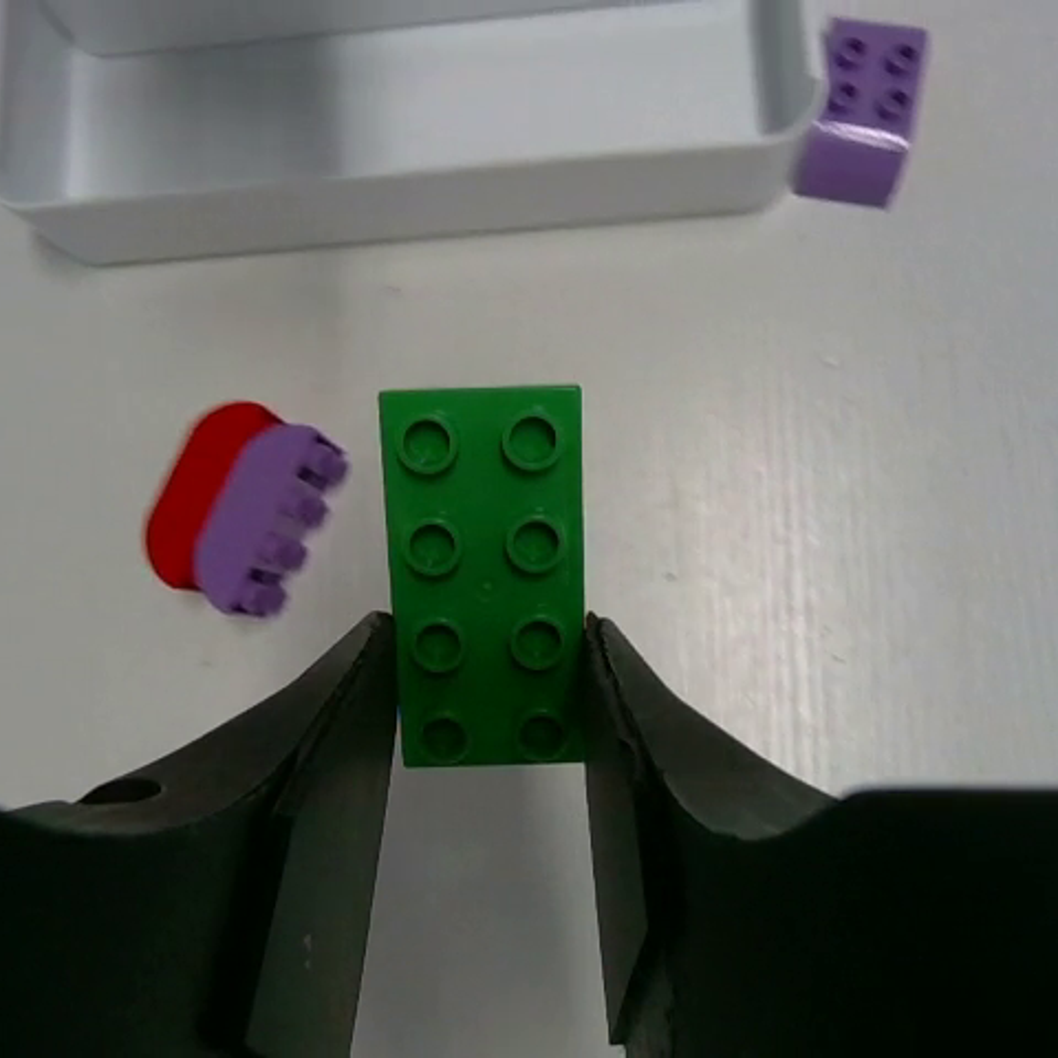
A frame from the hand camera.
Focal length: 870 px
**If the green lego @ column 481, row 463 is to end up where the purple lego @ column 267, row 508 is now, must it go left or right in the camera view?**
left

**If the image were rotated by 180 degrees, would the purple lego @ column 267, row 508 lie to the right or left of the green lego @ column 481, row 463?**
right

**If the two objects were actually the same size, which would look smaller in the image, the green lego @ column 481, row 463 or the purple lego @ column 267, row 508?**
the purple lego

